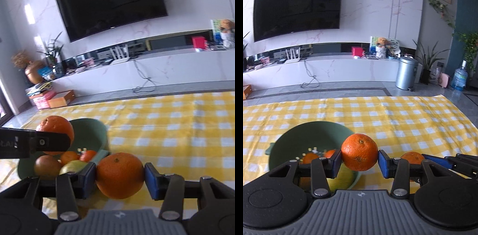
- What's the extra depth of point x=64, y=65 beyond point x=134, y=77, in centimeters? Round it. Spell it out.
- Fifty-three centimetres
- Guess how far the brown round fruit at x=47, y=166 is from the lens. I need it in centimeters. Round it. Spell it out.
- Thirty-one centimetres
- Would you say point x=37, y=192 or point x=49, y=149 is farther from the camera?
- Point x=49, y=149
